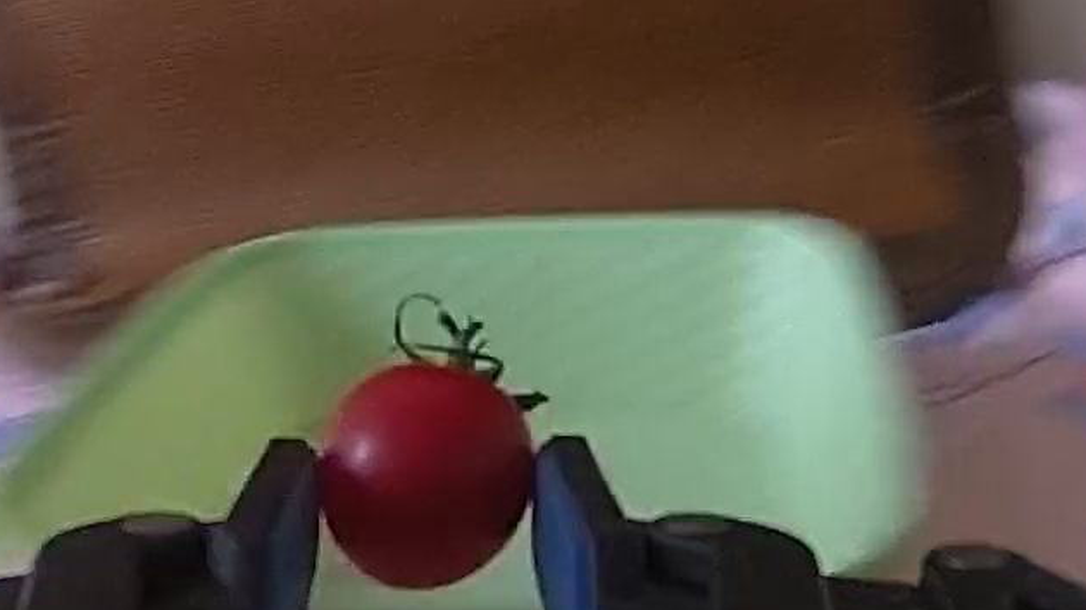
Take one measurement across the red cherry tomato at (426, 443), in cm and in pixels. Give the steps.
Real size ≈ 2.5 cm
Endpoints: (426, 362), (426, 588)
Apparent size = 588 − 362 = 226 px
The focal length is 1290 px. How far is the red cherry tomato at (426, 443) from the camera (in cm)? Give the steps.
Distance from the camera = focal length × real size ÷ apparent size = 1290 × 2.5 ÷ 226 = 14.3 cm
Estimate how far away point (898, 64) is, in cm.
43.0
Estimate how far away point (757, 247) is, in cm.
32.6
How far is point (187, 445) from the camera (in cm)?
30.9
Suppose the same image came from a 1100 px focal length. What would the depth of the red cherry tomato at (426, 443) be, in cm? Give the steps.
Distance from the camera = focal length × real size ÷ apparent size = 1100 × 2.5 ÷ 226 = 12.2 cm
